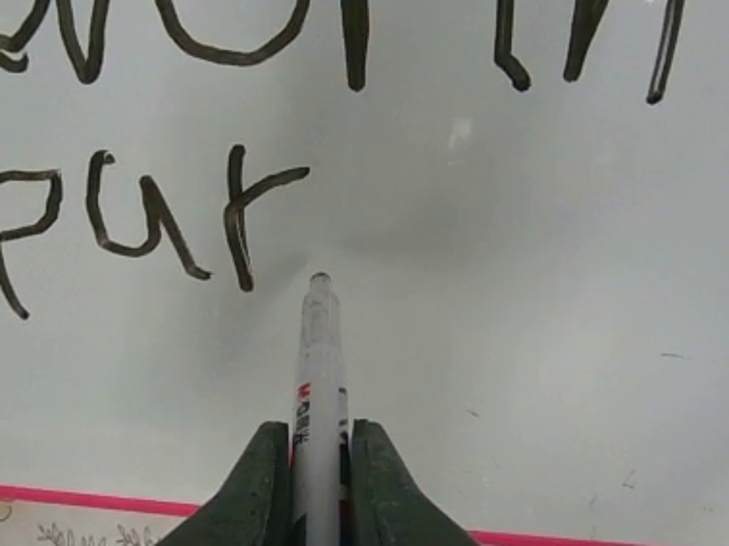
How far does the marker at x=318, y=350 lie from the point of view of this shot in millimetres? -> The depth is 157 millimeters.
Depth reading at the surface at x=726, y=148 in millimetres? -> Estimated at 185 millimeters.
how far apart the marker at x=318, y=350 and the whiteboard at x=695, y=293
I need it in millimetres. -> The distance is about 104 millimeters.
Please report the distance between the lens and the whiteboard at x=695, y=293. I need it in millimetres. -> 208 millimeters or so.
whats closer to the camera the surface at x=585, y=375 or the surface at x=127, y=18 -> The surface at x=127, y=18 is in front.
